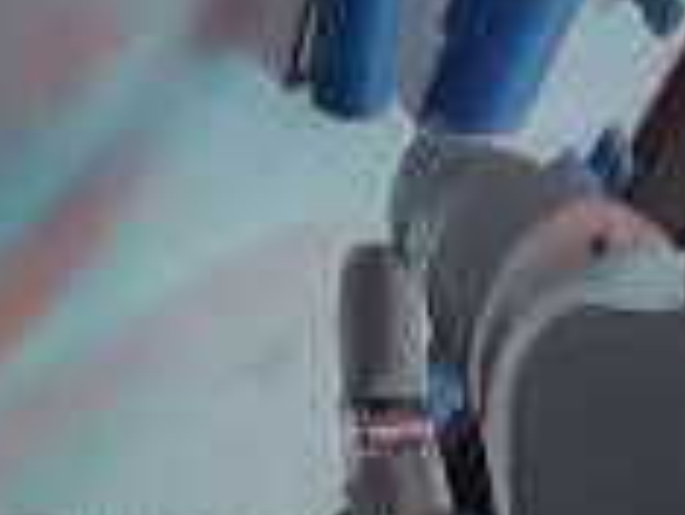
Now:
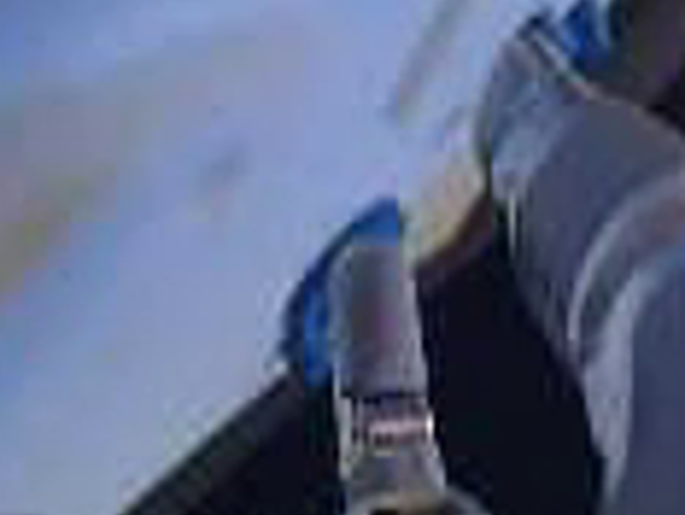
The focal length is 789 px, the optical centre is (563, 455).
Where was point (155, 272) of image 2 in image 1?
[217, 440]
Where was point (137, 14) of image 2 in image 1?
[176, 246]
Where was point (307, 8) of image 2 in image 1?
[330, 208]
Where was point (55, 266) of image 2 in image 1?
[125, 449]
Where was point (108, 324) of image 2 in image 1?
[178, 488]
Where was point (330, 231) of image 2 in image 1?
hidden
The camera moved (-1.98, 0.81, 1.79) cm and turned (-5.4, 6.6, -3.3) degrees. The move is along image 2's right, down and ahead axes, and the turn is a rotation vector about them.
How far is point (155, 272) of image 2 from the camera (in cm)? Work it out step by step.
In image 1: (217, 440)
Lens distortion: too large to triangulate
Depth by eye ≈ 19.1 cm
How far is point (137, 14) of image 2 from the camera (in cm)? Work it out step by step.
In image 1: (176, 246)
Lens distortion: too large to triangulate
Depth by eye ≈ 11.6 cm
